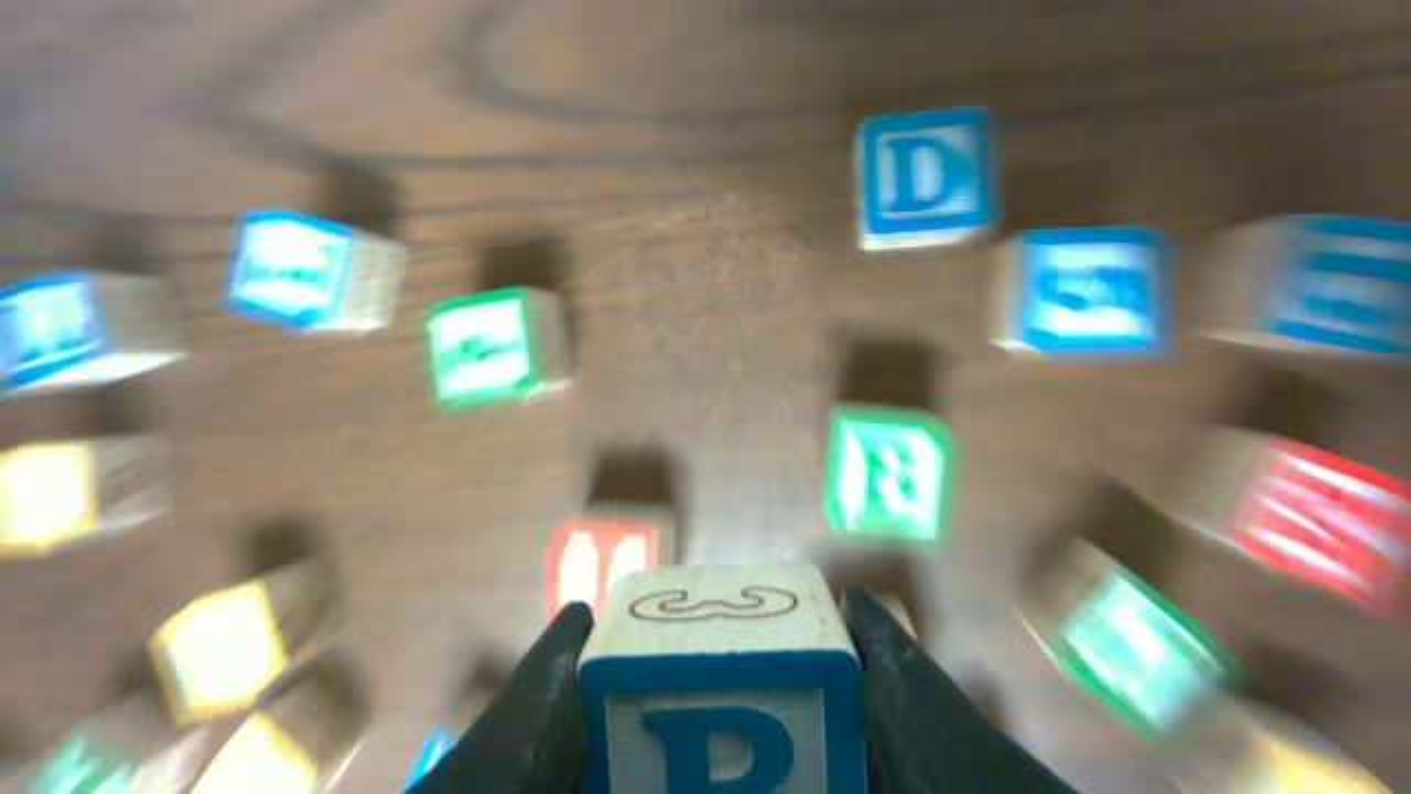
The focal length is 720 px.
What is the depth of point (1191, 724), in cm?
20.9
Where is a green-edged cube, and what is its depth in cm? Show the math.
Position in the image: (894, 451)
Endpoints: (885, 536), (896, 411)
Size in the image = √((896 − 885)² + (536 − 411)²) = 125 px
Physical size ≈ 3.4 cm
Depth = focal length × physical size / size in the image = 720 × 3.4 / 125 = 19.6 cm
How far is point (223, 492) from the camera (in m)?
0.258
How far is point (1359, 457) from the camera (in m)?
0.199
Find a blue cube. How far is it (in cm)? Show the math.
Position in the image: (1085, 276)
Endpoints: (1082, 228), (1082, 356)
Size in the image = 356 − 228 = 128 px
Physical size ≈ 3.2 cm
Depth = focal length × physical size / size in the image = 720 × 3.2 / 128 = 18.0 cm
